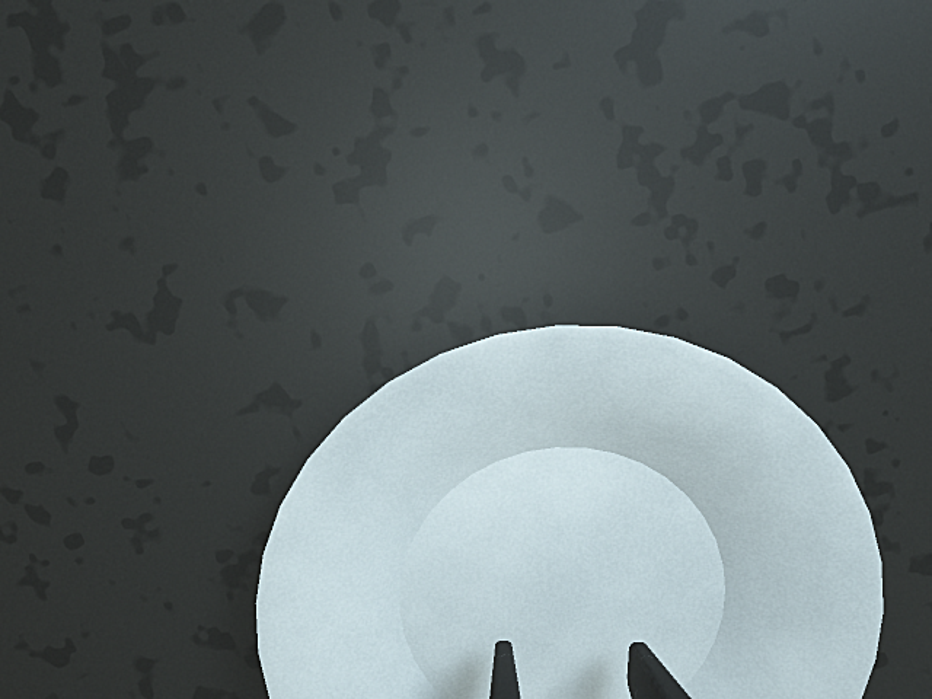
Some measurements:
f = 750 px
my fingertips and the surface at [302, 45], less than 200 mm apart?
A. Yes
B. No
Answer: A. Yes
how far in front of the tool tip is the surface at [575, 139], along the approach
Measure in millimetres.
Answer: 11 mm
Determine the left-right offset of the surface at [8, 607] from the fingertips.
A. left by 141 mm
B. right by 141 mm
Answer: A. left by 141 mm
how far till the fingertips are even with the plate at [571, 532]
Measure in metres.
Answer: 0.009 m
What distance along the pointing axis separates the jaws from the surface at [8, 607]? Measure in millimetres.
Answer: 13 mm
